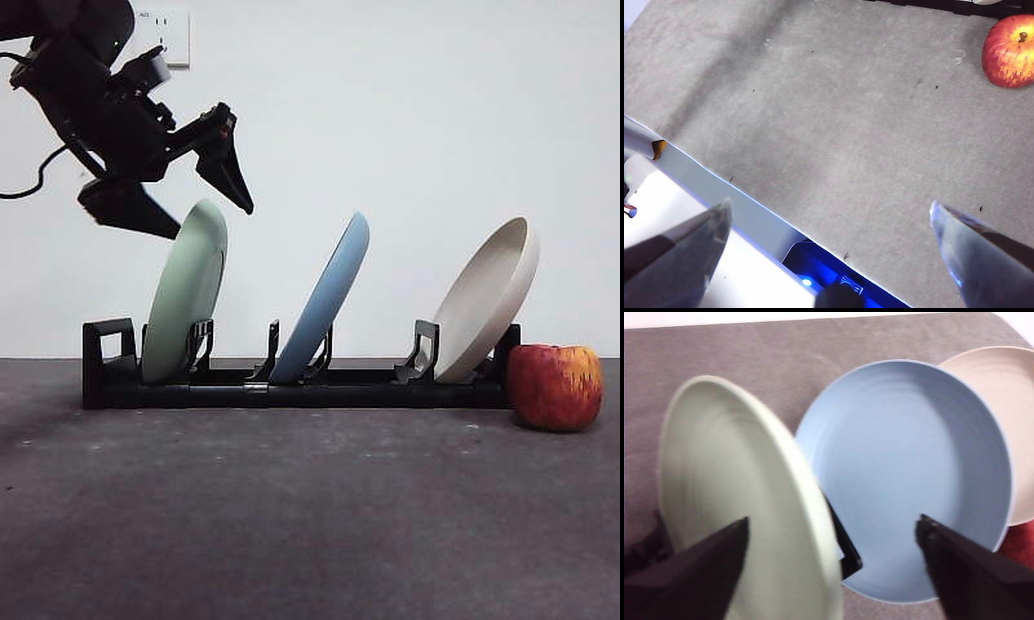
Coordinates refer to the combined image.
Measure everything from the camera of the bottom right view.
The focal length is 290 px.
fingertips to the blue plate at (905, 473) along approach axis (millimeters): 110
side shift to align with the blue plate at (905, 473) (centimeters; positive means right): 6.0
